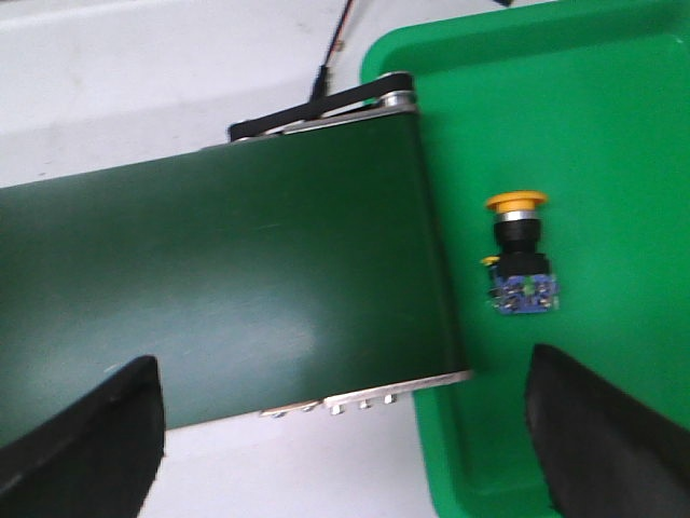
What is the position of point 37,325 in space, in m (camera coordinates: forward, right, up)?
(0.288, -0.163, -0.042)

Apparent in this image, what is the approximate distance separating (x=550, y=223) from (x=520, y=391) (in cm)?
11.2

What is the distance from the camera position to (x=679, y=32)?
15.14 inches

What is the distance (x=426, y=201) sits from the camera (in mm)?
299

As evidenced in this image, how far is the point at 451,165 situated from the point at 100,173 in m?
0.22

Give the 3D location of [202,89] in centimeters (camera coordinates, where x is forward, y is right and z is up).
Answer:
(39.0, -10.2, 11.5)

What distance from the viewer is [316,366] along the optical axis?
280 mm

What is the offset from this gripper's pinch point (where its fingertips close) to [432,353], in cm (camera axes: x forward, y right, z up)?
(16.2, 4.5, -2.4)

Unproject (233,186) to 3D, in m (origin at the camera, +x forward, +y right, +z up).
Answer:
(0.303, -0.062, 0.034)

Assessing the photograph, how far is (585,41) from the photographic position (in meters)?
0.38

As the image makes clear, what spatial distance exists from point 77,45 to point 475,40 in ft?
0.96

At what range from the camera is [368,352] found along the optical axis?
0.28 meters

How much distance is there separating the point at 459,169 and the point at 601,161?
0.10 meters

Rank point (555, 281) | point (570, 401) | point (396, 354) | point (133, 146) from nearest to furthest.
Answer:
point (570, 401) < point (396, 354) < point (555, 281) < point (133, 146)

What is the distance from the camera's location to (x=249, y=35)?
400mm

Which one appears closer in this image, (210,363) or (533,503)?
(210,363)

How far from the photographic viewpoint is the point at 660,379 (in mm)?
335

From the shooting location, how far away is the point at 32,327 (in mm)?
288

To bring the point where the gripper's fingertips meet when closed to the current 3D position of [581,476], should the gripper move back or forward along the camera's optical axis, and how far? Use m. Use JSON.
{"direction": "back", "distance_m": 0.025}

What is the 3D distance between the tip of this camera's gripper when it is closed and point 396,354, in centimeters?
16.7

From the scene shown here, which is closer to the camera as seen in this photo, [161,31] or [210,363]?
[210,363]

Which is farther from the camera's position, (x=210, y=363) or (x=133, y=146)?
(x=133, y=146)

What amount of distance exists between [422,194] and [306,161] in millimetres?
69

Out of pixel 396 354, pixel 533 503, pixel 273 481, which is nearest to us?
pixel 396 354

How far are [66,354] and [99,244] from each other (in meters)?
0.06

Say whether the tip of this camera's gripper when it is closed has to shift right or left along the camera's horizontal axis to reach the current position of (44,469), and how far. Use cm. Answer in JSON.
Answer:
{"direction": "left", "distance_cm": 4.3}

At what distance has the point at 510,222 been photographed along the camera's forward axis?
330 mm
